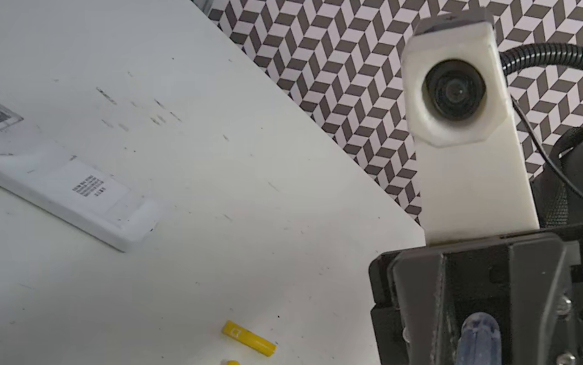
Question: How far away from the viewer does pixel 99,261 sit?
[a] 26.9 inches
[b] 15.0 inches
Answer: [b] 15.0 inches

Question: Distance from camera to pixel 4,154: does it exceed 30 inches?
[a] No
[b] Yes
Answer: [a] No

Question: what depth is pixel 11,280 at
[a] 6.5 inches
[b] 27.6 inches
[c] 13.4 inches
Answer: [c] 13.4 inches

Question: What margin of depth does pixel 277,70 have over pixel 316,178?
[a] 15.1 inches
[b] 2.8 inches
[c] 8.6 inches
[d] 4.9 inches
Answer: [c] 8.6 inches

Question: Estimate how far pixel 75,181 lies from pixel 99,261 in the physical scene.
[a] 3.5 inches
[b] 1.2 inches
[c] 2.4 inches
[d] 1.7 inches
Answer: [c] 2.4 inches

Question: Would you say pixel 327,327 sits under 40 inches away from the camera?
[a] No
[b] Yes
Answer: [b] Yes

